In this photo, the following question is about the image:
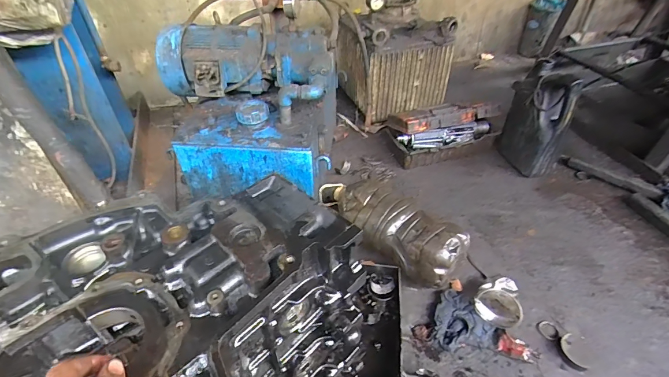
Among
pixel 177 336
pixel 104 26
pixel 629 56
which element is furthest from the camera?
pixel 629 56

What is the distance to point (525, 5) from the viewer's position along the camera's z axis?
1939mm

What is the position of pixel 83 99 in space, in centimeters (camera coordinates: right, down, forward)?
(-68.7, -24.3, 98.0)

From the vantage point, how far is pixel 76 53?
926 mm

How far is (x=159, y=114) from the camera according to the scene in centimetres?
159.7

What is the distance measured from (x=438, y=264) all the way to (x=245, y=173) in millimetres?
524

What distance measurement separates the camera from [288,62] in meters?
0.949

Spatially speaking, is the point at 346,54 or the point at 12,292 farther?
the point at 346,54

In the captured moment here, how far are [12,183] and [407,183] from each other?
3.668 feet

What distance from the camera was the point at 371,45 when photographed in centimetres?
123.0

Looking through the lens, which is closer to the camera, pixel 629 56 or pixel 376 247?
pixel 376 247

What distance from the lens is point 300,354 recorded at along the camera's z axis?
0.472 meters

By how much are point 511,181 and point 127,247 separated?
3.857ft

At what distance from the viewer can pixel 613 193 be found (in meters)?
1.151

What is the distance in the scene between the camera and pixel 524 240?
103.0cm

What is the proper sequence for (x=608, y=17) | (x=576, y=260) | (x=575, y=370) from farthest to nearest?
(x=608, y=17) > (x=576, y=260) > (x=575, y=370)

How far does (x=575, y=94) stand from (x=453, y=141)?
385 mm

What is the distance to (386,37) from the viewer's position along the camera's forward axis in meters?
1.231

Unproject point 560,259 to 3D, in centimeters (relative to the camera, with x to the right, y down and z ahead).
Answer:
(61.3, 19.4, 97.3)

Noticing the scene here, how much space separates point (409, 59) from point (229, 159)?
30.79 inches

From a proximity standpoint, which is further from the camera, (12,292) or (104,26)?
(104,26)

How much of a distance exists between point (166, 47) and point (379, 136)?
0.834m

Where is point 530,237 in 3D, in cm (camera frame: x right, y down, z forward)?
(56.3, 14.1, 103.1)
